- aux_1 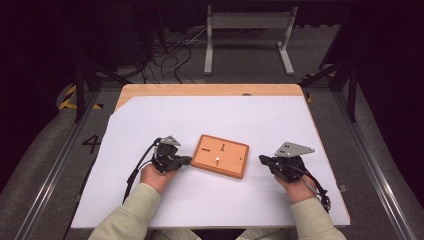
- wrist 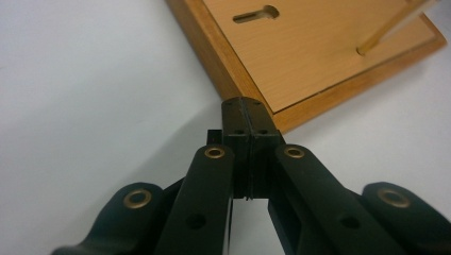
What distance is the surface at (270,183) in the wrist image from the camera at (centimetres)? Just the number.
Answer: 8.1
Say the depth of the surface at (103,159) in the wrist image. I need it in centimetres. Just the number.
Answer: 9.8
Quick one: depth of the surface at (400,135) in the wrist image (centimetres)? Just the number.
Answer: 15.1
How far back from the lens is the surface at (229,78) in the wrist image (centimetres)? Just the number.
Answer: 10.3
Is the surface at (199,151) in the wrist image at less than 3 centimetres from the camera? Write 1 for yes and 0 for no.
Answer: 0
